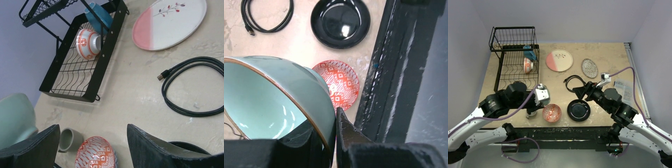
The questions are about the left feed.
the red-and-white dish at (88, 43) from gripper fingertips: 0.426 m
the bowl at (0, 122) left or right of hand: Left
